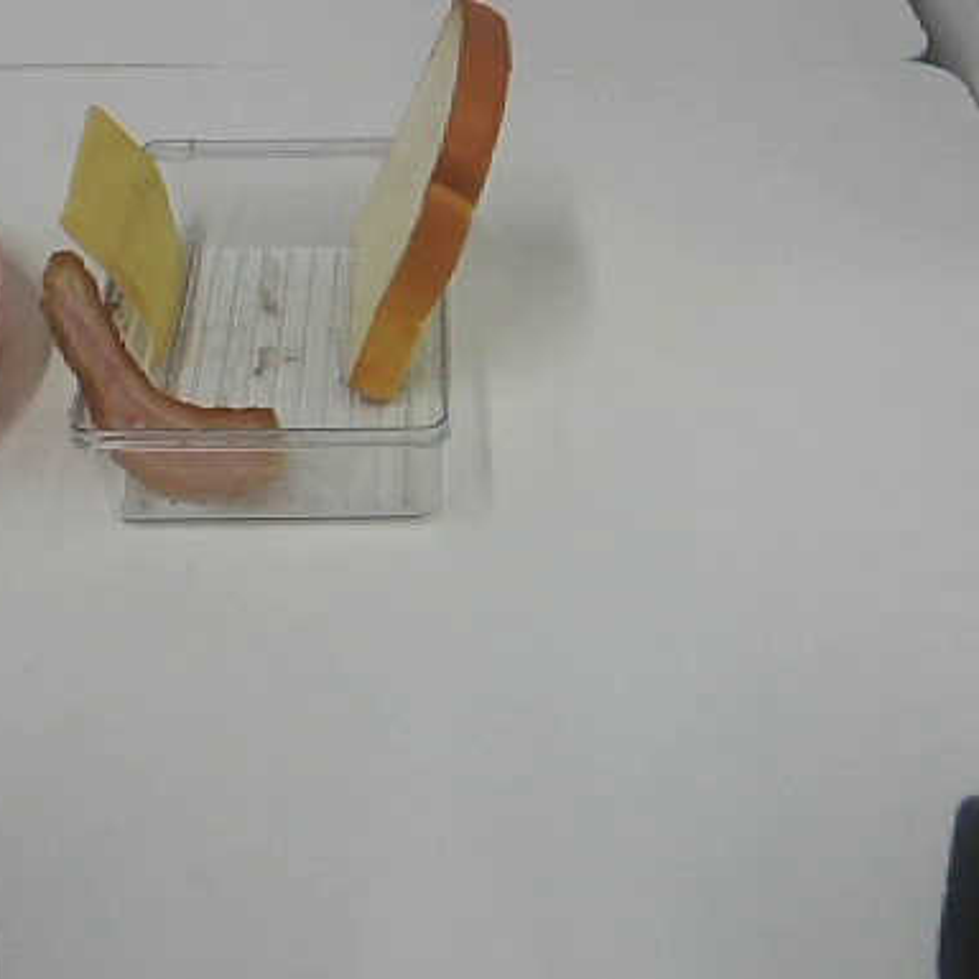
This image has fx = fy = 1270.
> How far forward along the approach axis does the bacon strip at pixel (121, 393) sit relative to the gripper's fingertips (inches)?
The bacon strip at pixel (121, 393) is 13.7 in ahead.
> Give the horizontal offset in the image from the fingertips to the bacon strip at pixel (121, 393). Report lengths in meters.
0.110 m to the left, more or less.
